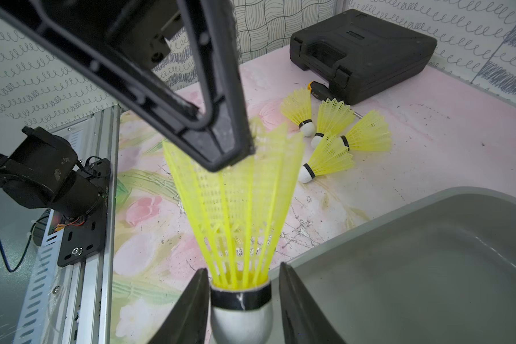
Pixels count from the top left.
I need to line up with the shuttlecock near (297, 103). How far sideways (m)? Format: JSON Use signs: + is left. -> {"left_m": -0.099}
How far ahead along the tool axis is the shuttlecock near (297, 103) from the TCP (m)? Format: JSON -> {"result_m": 0.308}
